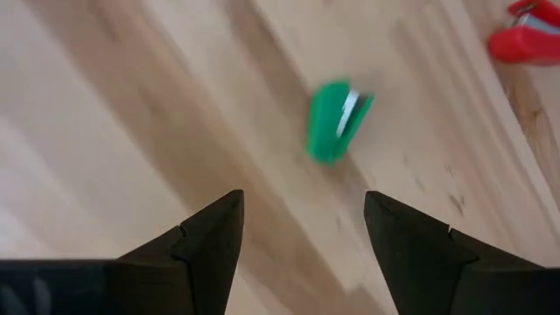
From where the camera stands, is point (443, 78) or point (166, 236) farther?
point (443, 78)

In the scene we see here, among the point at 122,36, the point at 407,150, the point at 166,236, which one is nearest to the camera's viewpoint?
the point at 166,236

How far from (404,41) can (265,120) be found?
0.266ft

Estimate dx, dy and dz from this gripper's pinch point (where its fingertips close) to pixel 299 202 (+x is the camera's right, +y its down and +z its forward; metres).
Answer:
(-0.001, 0.004, 0.045)

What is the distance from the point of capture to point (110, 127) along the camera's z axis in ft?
0.459

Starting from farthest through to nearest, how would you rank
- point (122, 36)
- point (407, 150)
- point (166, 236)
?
point (407, 150), point (122, 36), point (166, 236)

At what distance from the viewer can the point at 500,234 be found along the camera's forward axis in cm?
16.7

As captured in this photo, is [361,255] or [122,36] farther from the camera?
[361,255]

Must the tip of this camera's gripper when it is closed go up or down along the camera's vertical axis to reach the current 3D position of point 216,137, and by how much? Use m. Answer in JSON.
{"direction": "up", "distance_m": 0.030}

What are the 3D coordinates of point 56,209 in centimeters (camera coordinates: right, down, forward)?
(-11.7, 2.6, 14.5)

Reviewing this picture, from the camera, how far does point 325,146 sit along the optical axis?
0.435 ft

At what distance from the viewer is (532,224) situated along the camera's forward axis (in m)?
0.167

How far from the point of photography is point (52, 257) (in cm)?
15.0

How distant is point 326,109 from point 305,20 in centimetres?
4.7

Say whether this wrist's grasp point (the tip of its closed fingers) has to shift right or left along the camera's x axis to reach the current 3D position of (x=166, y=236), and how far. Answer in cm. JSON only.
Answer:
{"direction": "left", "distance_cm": 3.9}

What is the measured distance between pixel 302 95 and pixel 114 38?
94 millimetres

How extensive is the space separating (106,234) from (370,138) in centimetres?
15.0

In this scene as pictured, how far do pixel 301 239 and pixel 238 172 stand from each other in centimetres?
5.1

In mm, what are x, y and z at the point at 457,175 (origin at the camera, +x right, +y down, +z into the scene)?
(98, 9, 158)

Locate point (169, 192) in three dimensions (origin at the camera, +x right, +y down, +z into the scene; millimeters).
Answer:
(-59, 17, 148)

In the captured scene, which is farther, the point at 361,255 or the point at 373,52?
the point at 361,255

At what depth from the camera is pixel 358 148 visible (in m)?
0.151

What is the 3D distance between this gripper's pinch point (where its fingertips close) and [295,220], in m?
0.048

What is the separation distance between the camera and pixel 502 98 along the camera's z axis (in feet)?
0.498

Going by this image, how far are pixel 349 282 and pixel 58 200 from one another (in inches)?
6.47

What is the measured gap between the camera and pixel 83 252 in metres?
0.151

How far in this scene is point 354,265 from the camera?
16.4cm
